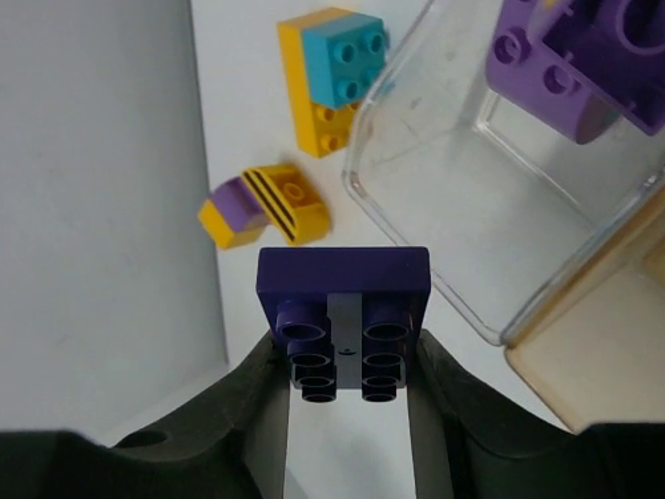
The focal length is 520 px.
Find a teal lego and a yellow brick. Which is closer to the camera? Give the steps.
Teal lego: at (343, 47), depth: about 21.5 cm
Yellow brick: at (210, 218), depth: about 34.8 cm
Comparison: 21.5 < 34.8
Answer: teal lego
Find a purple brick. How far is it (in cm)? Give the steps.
Pixel: (234, 200)
Edges: (222, 184), (252, 227)
Size in the image = sqrt((252 - 222)^2 + (227 - 184)^2) = 52 px
True size: about 3.5 cm
Depth = focal length * true size / size in the image = 520 * 3.5 / 52 = 35.0 cm
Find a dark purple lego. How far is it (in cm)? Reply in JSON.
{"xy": [641, 13], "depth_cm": 9.7}
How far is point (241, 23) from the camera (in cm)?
32.2
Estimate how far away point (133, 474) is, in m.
0.044
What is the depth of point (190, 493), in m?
0.052
